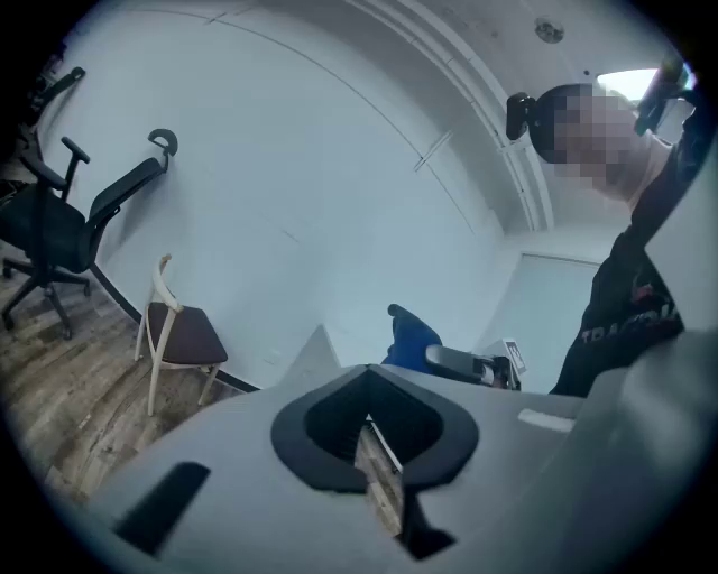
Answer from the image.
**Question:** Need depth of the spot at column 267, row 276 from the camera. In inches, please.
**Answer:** The distance from the camera to the spot at column 267, row 276 is 35.9 inches.

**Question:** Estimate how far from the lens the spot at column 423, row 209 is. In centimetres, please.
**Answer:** The range from the camera to the spot at column 423, row 209 is 122.2 centimetres.

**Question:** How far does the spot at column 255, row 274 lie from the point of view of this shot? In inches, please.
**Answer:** The distance from the camera to the spot at column 255, row 274 is 34.7 inches.

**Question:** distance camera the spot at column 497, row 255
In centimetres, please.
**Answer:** The distance from the camera to the spot at column 497, row 255 is 174.9 centimetres.

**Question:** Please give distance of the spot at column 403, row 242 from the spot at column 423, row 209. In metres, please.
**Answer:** The distance separating the spot at column 403, row 242 and the spot at column 423, row 209 is roughly 0.337 metres.

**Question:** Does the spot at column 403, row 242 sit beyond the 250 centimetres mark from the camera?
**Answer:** no

